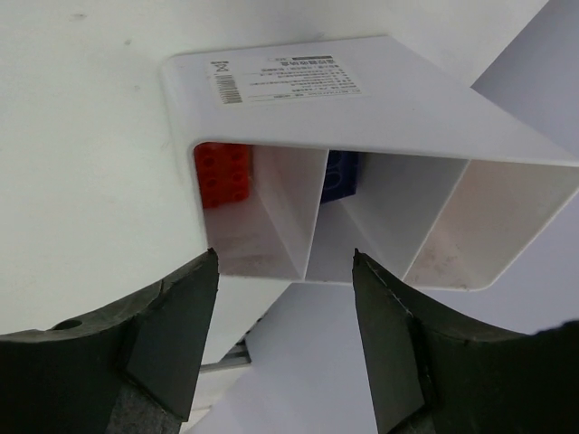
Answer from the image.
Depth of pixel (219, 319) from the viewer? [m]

Around 0.385 metres.

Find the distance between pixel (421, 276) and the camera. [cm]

Around 20.8 centimetres.

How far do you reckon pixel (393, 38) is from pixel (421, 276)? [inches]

Around 5.6 inches.

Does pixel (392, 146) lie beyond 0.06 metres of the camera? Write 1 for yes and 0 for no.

1

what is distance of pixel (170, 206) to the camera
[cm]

Around 24.1 centimetres.

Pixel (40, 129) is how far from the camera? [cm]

Around 17.1 centimetres.

